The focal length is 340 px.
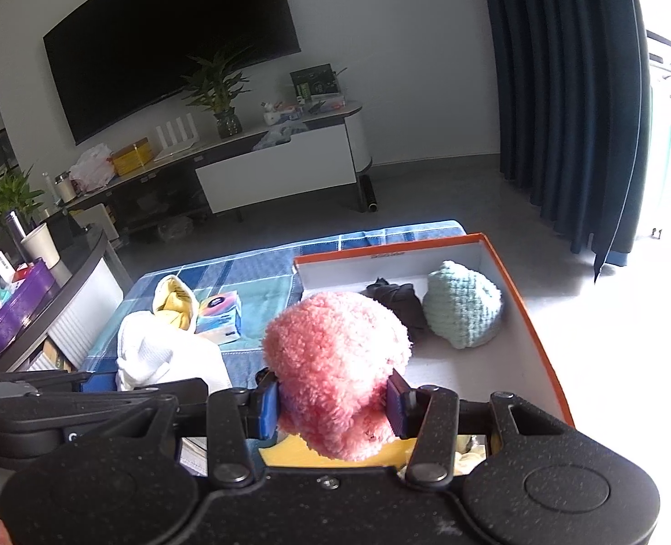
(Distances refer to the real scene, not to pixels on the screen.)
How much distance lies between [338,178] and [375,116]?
1.638ft

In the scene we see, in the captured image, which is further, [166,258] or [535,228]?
[166,258]

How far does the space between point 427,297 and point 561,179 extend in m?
0.998

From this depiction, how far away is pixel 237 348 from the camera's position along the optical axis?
0.366 metres

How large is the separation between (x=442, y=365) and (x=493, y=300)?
7.4cm

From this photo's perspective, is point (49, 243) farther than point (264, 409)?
Yes

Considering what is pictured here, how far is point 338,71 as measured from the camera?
135.3 cm

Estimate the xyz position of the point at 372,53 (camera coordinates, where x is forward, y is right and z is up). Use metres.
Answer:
(1.296, 0.170, 0.991)

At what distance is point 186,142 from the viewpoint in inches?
57.82

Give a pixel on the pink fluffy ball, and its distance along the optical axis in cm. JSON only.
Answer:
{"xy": [337, 361], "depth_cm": 11.1}

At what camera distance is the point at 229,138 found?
1.291 m

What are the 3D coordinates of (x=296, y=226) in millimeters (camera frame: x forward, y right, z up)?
(1438, -167, 198)

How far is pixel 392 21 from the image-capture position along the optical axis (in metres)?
1.194

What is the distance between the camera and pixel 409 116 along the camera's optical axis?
4.843 ft

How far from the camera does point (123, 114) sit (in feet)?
4.498

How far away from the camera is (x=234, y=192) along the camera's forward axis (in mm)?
1258

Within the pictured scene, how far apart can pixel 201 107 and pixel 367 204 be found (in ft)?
3.043

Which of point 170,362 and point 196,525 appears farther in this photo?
point 170,362
